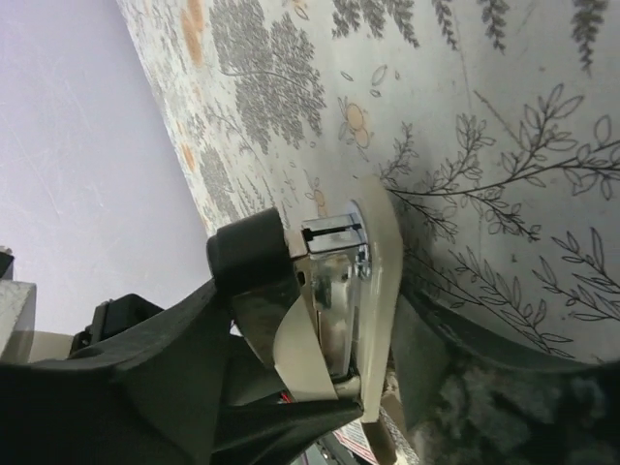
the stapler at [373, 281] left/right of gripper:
right
